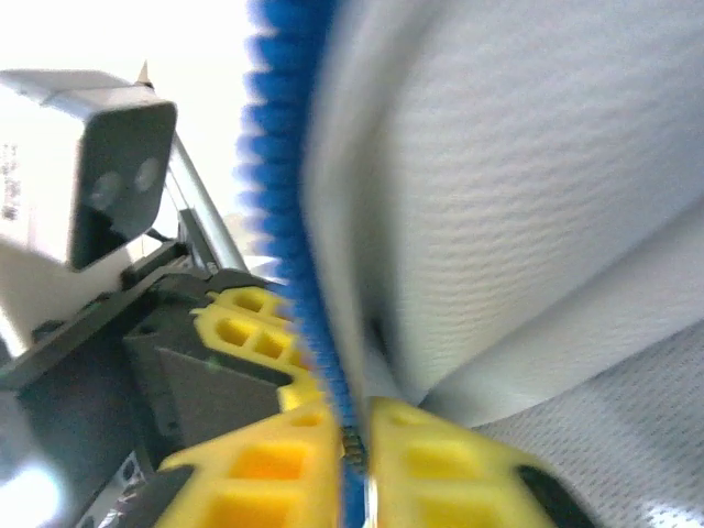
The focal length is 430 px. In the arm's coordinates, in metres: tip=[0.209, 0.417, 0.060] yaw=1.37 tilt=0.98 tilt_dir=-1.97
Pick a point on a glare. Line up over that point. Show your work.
Glare: at (28, 495)
Where the gripper would land: (417, 392)
Gap right in the image ~ -0.048 m
Gap up in the image ~ -0.026 m
Image right, in the arm's axes = (cos(yaw), sin(yaw)) = (cos(1.37), sin(1.37)) = (0.199, 0.980)
Image up, in the arm's axes = (-sin(yaw), cos(yaw)) = (-0.980, 0.199)
Move = gap right * image right + gap up * image up = -0.048 * (0.199, 0.980) + (-0.026) * (-0.980, 0.199) = (0.016, -0.052) m
New position = tip + move = (0.209, 0.417) + (0.016, -0.052) = (0.225, 0.365) m
Distance to move = sqrt(0.016**2 + (-0.052)**2) = 0.054 m
Lined up already (within 0.02 m)? 0.054 >= 0.02, so no
